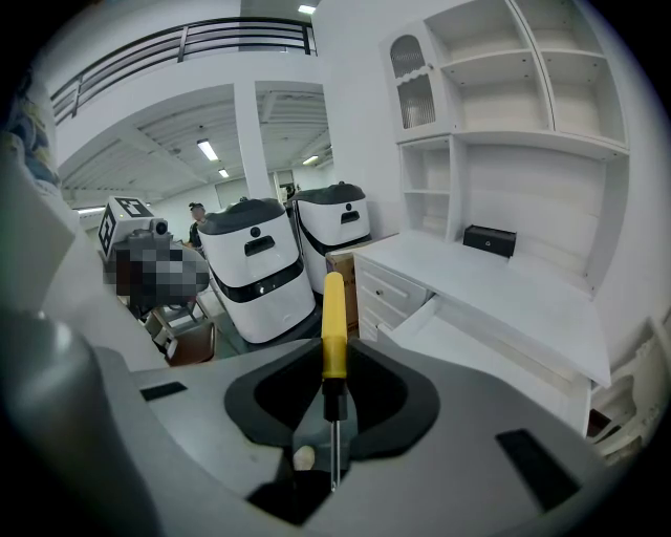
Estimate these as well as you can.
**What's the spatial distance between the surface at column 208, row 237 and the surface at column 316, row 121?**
My estimate is 3491 mm.

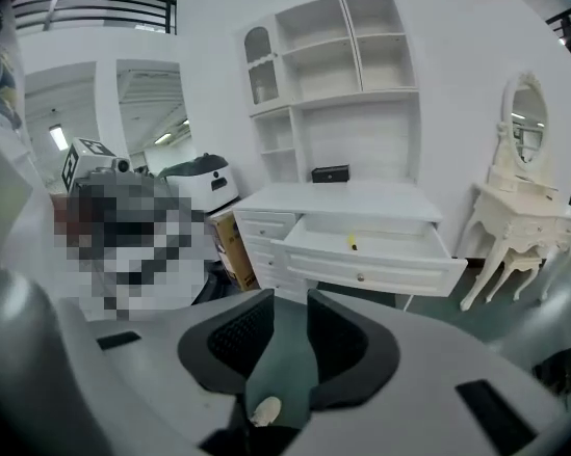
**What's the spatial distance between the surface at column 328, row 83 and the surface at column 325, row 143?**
My estimate is 403 mm.

